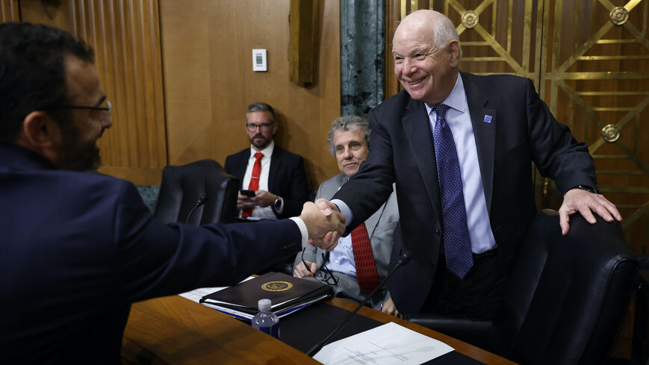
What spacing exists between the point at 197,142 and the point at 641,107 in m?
3.14

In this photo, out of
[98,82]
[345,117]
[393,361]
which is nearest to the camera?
[98,82]

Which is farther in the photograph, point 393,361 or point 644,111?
point 644,111

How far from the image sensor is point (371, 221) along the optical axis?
2385mm

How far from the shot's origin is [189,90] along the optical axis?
12.9 ft

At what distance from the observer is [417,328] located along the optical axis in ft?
4.52

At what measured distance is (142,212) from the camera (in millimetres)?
851

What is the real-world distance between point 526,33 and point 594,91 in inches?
21.1

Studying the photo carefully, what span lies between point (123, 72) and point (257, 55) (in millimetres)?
1305

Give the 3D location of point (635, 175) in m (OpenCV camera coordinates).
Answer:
(1.88, -0.05, 2.91)

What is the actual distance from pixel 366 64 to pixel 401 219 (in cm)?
162

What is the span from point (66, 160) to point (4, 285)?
0.87 ft

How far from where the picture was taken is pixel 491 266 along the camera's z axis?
1797 mm

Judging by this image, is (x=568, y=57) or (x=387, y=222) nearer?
(x=387, y=222)

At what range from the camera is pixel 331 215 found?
1.57 m

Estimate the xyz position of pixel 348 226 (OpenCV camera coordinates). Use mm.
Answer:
(85, 157, 1707)

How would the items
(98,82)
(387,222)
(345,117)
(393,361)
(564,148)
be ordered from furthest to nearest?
1. (345,117)
2. (387,222)
3. (564,148)
4. (393,361)
5. (98,82)

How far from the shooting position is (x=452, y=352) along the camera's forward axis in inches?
47.5

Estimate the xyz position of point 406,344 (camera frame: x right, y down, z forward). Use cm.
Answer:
(21, 42, 124)

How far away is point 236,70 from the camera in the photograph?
12.2ft

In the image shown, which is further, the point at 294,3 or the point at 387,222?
the point at 294,3

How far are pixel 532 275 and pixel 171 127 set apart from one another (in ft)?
11.0

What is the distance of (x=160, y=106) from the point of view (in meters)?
4.03
